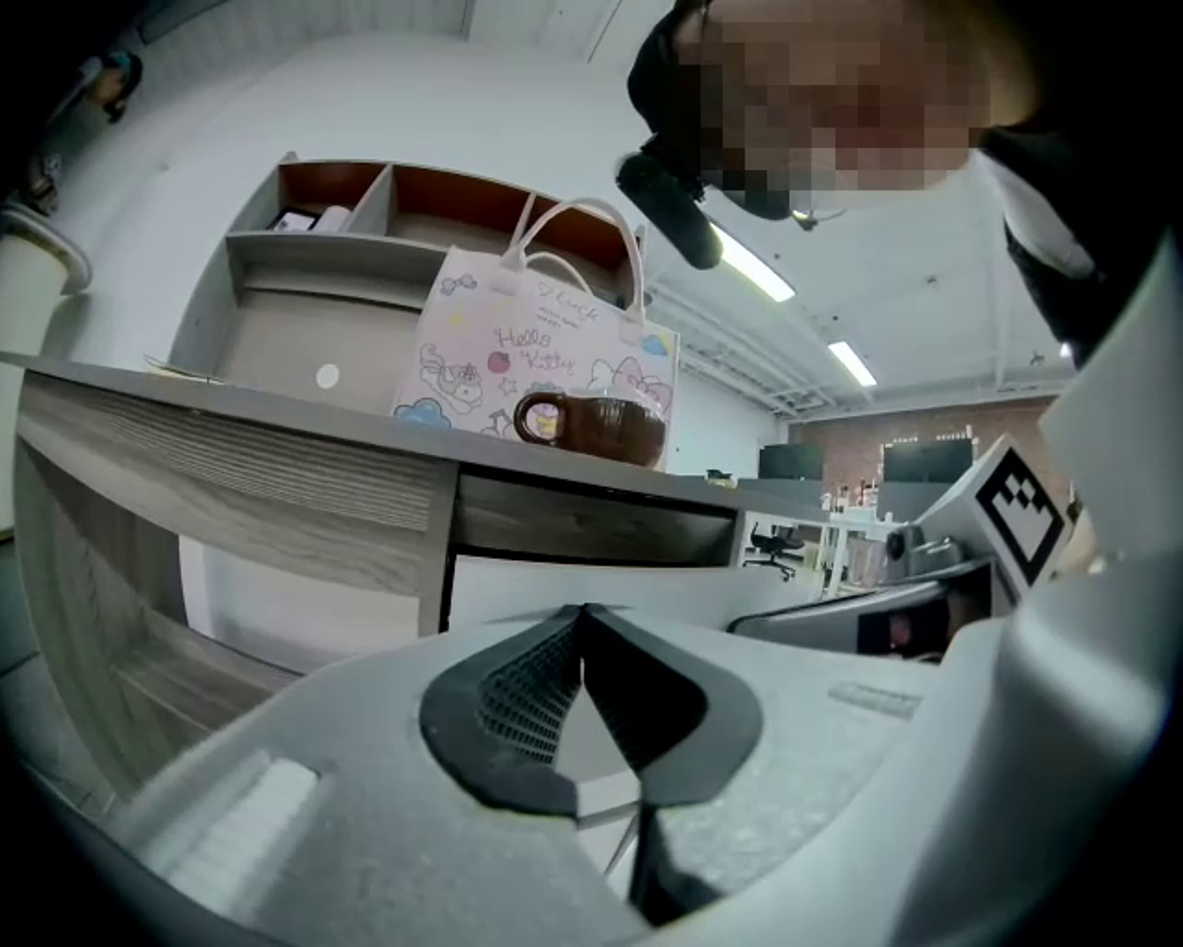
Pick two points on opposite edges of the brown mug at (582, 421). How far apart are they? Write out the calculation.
Physical size ≈ 13.0 cm
Opposite edges: (514, 408), (665, 438)
Apparent size = √((665 - 514)² + (438 - 408)²) = 154 px
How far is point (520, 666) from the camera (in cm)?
7.1
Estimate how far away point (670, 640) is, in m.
0.08
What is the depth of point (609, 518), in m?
0.18
